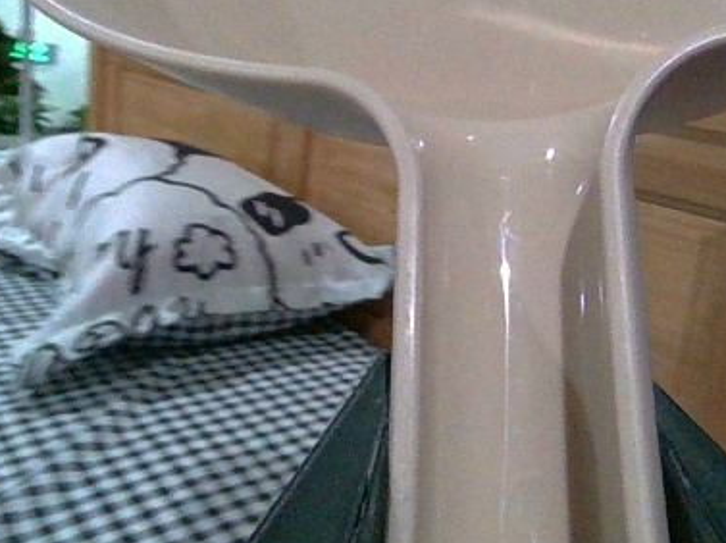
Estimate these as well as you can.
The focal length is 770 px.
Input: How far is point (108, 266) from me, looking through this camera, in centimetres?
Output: Approximately 74.4 centimetres.
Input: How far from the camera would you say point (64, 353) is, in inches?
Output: I'd estimate 28.3 inches.
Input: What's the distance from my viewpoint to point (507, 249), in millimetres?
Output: Somewhere near 100 millimetres.
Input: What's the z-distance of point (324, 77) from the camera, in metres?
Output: The depth is 0.097 metres.
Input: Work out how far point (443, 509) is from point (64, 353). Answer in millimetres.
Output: It's about 693 millimetres.
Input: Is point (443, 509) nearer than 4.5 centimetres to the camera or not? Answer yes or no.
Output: no
